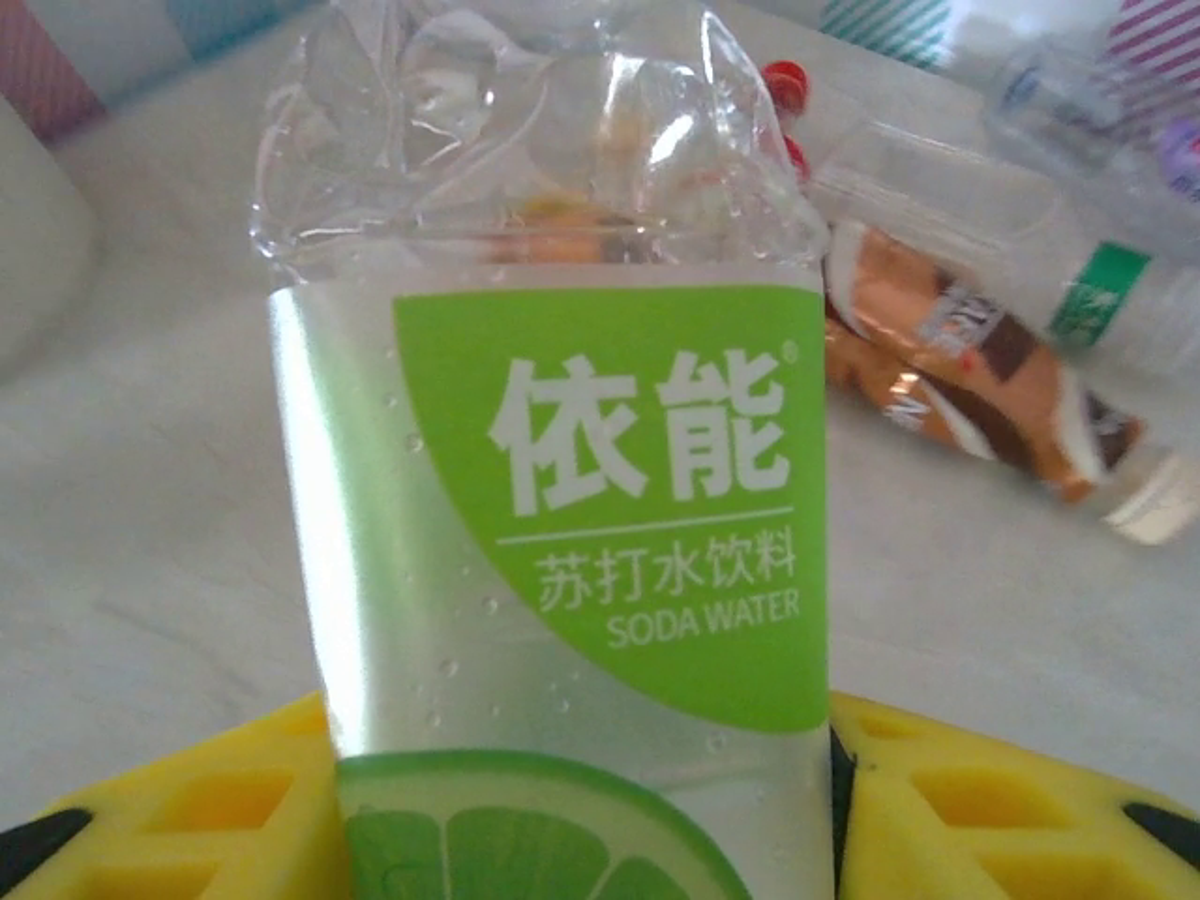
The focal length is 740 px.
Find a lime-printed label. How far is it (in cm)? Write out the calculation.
Location: (627, 435)
Edge pixels: (609, 289), (613, 673)
Apparent span = sqrt((613 - 609)**2 + (673 - 289)**2) = 384 px
Physical span ~ 3.2 cm
Distance from the camera = focal length * physical span / apparent span = 740 * 3.2 / 384 = 6.2 cm
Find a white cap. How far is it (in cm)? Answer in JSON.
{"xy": [1165, 505], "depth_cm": 25.0}
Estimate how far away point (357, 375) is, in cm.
6.1
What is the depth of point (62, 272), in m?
0.442
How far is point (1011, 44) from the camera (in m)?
0.404
